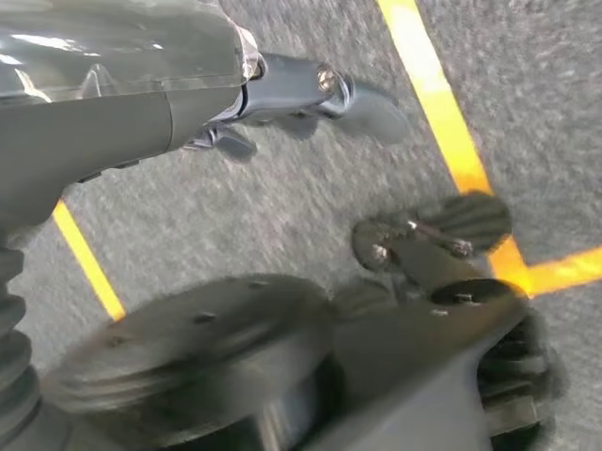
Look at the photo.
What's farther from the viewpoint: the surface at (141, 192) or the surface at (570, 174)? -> My answer is the surface at (141, 192).
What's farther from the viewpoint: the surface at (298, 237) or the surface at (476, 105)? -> My answer is the surface at (298, 237).
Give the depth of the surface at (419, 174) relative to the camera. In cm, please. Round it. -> 60 cm from the camera.
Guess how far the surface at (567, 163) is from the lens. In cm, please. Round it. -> Estimated at 54 cm.
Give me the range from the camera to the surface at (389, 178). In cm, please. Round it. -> It's roughly 61 cm from the lens.
